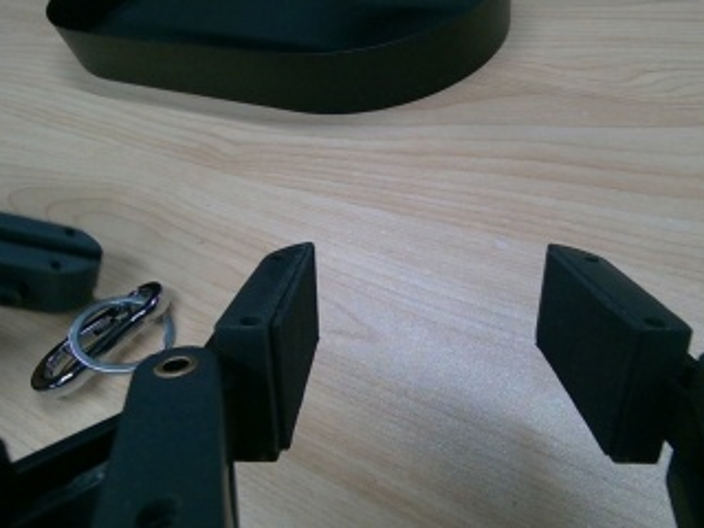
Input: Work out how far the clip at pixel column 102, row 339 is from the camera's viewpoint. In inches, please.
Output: 6.2 in
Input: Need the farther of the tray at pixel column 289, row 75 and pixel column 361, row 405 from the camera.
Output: the tray at pixel column 289, row 75
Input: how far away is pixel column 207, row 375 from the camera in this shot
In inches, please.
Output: 2.6 in
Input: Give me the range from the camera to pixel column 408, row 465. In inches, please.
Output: 4.8 in
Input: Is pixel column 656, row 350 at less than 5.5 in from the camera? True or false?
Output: true
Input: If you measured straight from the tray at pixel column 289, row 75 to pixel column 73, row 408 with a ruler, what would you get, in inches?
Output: 6.1 in
